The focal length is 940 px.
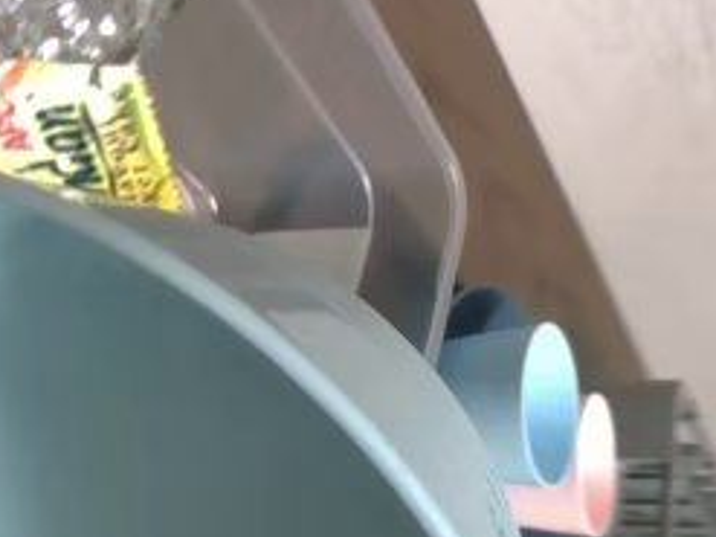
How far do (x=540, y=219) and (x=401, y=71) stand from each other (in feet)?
1.376

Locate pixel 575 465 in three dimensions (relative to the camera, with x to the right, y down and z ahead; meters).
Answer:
(0.109, 0.099, 0.459)

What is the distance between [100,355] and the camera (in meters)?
0.121

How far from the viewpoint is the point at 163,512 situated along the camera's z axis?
0.422 ft

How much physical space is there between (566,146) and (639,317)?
0.243 metres

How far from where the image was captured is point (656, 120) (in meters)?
0.672

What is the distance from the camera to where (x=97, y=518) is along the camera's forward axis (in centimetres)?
13.2

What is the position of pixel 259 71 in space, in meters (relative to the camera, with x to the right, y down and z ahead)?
(-0.029, -0.062, 0.317)

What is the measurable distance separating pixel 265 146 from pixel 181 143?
0.102ft

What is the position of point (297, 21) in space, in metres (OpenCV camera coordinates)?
(-0.016, -0.073, 0.298)

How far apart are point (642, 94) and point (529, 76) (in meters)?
0.081

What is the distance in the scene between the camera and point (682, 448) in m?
0.647

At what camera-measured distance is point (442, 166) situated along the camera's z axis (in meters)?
0.330

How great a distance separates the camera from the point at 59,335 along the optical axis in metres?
0.121

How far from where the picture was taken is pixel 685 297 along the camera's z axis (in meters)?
0.839

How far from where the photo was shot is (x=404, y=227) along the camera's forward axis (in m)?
0.336
